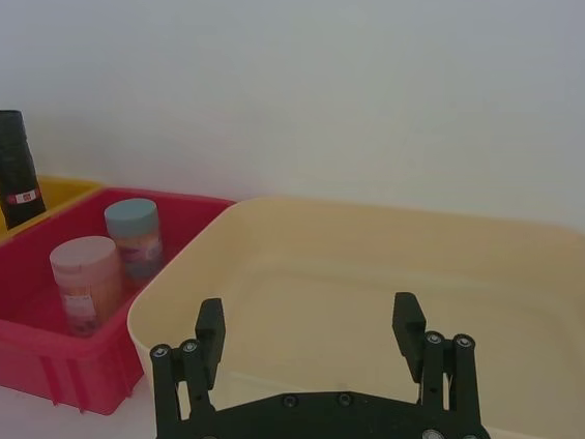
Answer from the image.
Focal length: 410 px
- front-most of point (242,99), point (149,403): Point (149,403)
- distance point (398,204) to point (187,88): 24.9 centimeters
- point (329,207) depth estimate: 41.4 centimeters
- point (187,88) z distance from camera: 42.3 centimeters
